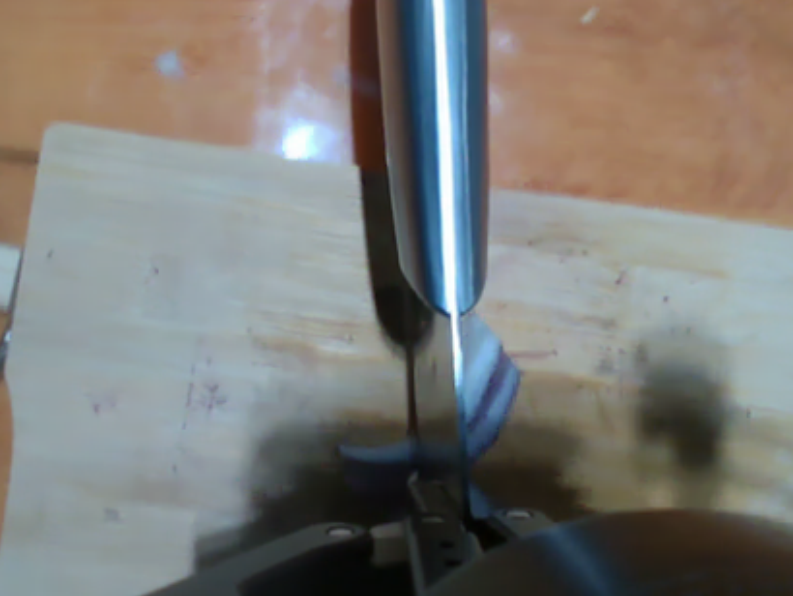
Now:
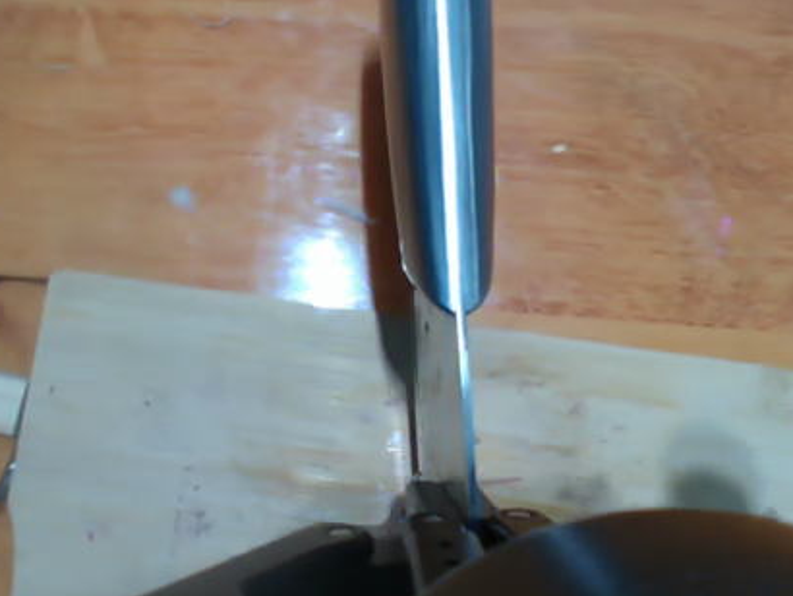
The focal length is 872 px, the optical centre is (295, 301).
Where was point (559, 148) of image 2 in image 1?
[589, 17]
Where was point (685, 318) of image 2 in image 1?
[717, 203]
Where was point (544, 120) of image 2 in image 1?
out of view
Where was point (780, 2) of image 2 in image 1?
out of view
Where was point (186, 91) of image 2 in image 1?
out of view
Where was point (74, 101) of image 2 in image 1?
out of view
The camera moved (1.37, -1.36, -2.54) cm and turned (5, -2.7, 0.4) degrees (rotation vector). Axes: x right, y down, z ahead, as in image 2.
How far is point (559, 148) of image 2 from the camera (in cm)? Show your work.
Same point in image 1: (589, 17)
Lens distortion: small
With the camera's turn undone = (589, 17) rotated by (-5, 2.7, -0.4) degrees = (626, 93)
Shift in x = 626 - 559 = 67 px
Pixels from centre = 626 - 295 = 331 px
Depth = (focal length * move right - pixels from centre * move ahead) / shift = (872 * 1.37 - 331 * (-2.54)) / 67 = (1194.64 - (-840.74)) / 67 = 2035.38 / 67 = 30.4 cm
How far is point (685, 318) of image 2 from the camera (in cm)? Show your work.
Same point in image 1: (717, 203)
Lens distortion: small
With the camera's turn undone = (717, 203) rotated by (-5, 2.7, -0.4) degrees = (766, 275)
Shift in x = 766 - 685 = 81 px
Pixels from centre = 766 - 295 = 471 px
Depth = (focal length * move right - pixels from centre * move ahead) / shift = (872 * 1.37 - 471 * (-2.54)) / 81 = (1194.64 - (-1196.34)) / 81 = 2390.98 / 81 = 29.5 cm
